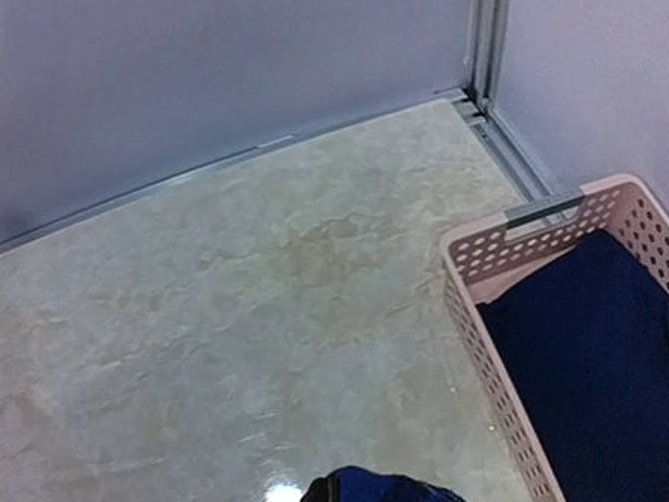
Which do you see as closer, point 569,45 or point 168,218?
point 569,45

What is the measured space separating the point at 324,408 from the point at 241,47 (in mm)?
352

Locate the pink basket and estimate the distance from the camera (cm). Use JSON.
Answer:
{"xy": [481, 262], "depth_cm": 43.2}

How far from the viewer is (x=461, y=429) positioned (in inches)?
15.41

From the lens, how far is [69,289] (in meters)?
0.500

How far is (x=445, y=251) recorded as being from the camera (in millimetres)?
387

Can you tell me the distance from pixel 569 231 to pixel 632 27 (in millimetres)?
194

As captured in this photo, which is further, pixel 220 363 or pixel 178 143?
pixel 178 143

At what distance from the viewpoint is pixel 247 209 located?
533 mm

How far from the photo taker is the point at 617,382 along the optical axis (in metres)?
0.373

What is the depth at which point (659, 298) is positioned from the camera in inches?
15.67

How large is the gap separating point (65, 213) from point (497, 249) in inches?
19.35

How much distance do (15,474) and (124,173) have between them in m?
0.351

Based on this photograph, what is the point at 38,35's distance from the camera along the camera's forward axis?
15.07 inches

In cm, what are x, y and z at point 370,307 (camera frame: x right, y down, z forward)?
(3.2, 5.1, 45.9)

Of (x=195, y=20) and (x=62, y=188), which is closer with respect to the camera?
(x=195, y=20)

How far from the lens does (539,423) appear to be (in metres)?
0.369

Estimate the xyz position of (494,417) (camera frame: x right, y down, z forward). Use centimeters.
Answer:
(13.2, 13.8, 39.4)
